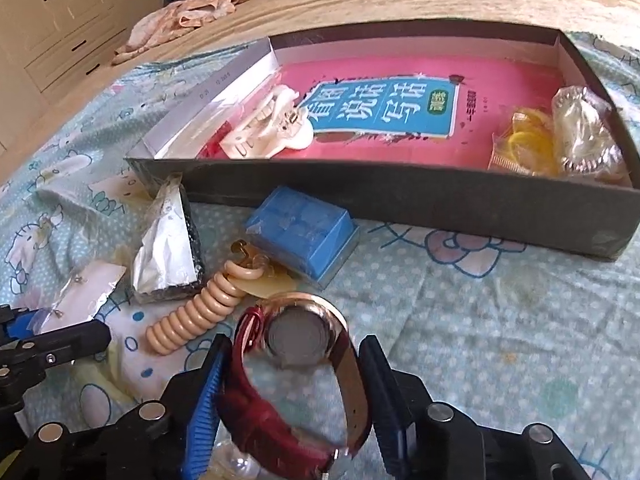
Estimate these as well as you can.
The true length of the small blue plastic box, not its pixel size, is 46 mm.
The real-world width of the small blue plastic box is close to 32 mm.
In the real scene, the dark open cardboard tray seen at [413, 196] and the rose-gold wristwatch seen at [299, 380] are separated by 90 mm, point to point.
